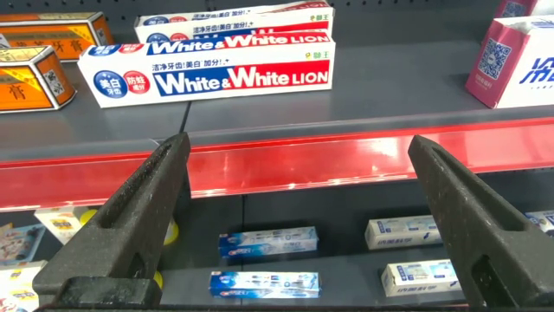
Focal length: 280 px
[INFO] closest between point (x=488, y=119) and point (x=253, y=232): point (x=488, y=119)
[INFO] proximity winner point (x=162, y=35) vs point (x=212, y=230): point (x=162, y=35)
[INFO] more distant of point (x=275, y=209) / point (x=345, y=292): point (x=275, y=209)
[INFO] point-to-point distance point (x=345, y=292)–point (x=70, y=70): 0.562 metres
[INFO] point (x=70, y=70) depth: 0.316 metres
